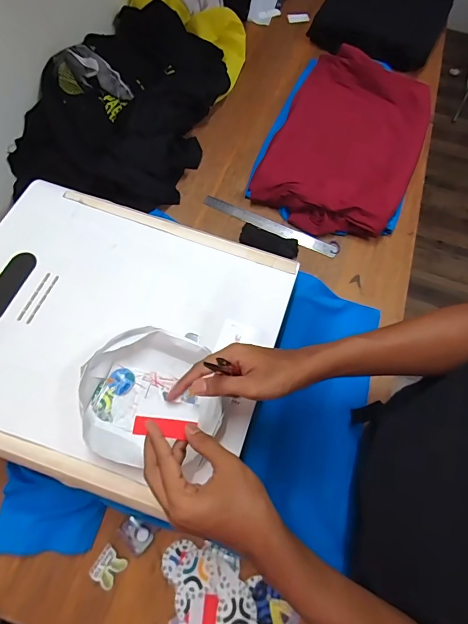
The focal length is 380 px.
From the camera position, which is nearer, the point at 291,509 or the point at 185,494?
the point at 185,494

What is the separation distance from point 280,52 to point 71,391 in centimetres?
106.3

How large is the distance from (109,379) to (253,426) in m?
0.254

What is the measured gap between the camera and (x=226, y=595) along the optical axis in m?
0.631

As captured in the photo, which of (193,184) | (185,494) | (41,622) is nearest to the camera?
(185,494)

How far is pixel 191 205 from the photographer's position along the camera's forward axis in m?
0.869

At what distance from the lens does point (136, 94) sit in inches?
33.74

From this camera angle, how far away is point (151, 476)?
415 mm

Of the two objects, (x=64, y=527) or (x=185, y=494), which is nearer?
(x=185, y=494)

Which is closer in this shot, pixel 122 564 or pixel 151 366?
pixel 151 366

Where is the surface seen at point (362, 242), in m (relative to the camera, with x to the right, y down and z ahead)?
(0.289, -0.162, 0.817)

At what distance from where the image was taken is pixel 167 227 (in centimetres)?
65.5

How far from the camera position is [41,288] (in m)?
0.626

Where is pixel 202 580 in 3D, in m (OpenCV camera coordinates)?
(-0.041, 0.388, 0.639)

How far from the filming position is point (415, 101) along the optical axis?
919mm

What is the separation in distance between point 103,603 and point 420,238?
1674 mm

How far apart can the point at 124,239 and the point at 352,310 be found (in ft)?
1.491

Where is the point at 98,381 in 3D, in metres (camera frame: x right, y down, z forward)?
(-0.181, 0.086, 0.561)

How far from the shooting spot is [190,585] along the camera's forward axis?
2.094 feet

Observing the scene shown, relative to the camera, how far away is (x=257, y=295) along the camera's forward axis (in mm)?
614

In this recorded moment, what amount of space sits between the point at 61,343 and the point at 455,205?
1787 millimetres

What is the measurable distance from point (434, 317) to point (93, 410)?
45.7 centimetres

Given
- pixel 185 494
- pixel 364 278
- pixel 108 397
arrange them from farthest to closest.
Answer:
1. pixel 364 278
2. pixel 108 397
3. pixel 185 494
